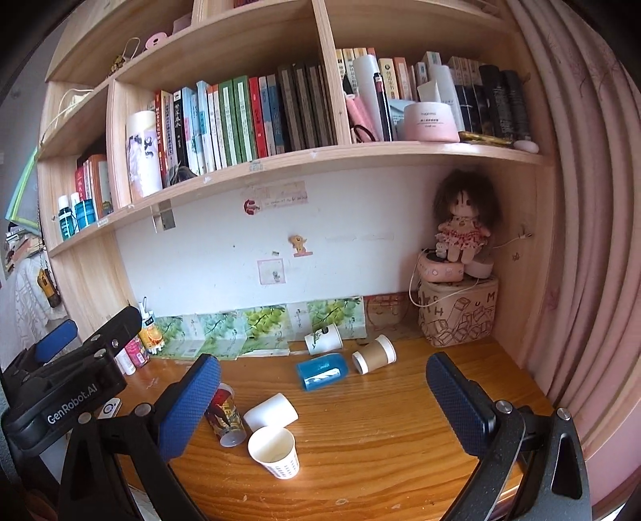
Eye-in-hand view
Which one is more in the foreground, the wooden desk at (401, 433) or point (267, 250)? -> The wooden desk at (401, 433) is closer to the camera.
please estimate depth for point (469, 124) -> It's 30.0 cm away.
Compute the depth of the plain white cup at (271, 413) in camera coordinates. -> 39.2 cm, roughly.
